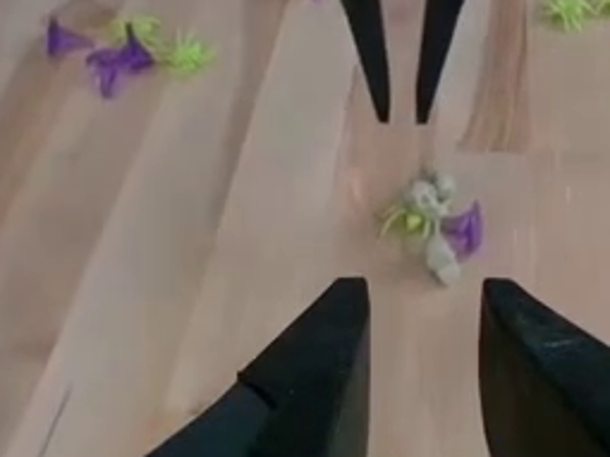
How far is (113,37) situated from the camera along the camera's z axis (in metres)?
0.409

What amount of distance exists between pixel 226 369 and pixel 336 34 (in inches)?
7.89

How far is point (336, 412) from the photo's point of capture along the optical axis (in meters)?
0.069

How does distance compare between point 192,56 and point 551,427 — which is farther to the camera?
point 192,56

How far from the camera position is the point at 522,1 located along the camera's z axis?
419mm

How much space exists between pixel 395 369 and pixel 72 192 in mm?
159

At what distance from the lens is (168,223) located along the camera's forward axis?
32.8 centimetres

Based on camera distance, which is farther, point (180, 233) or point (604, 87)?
point (604, 87)

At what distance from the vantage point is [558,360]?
7.9cm

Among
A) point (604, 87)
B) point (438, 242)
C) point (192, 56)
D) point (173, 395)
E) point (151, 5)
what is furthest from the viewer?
point (151, 5)

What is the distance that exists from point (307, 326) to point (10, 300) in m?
0.245

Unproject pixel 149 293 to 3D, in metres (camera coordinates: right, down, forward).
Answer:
(-0.059, 0.024, 0.306)

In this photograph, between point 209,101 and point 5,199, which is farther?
point 209,101

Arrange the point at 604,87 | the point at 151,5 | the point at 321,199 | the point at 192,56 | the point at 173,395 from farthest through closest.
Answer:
1. the point at 151,5
2. the point at 192,56
3. the point at 604,87
4. the point at 321,199
5. the point at 173,395

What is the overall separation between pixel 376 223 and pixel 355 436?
9.59 inches

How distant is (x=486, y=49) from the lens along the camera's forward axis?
394mm

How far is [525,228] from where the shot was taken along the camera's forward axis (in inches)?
12.50

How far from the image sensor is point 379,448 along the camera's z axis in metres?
0.262

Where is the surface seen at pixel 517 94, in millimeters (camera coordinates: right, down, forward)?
(104, -66, 371)

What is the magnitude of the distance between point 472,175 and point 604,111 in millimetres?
81

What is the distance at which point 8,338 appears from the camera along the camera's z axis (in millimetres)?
296

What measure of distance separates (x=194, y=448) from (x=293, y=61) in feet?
1.133

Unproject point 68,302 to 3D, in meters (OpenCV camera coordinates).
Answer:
(-0.089, 0.028, 0.305)
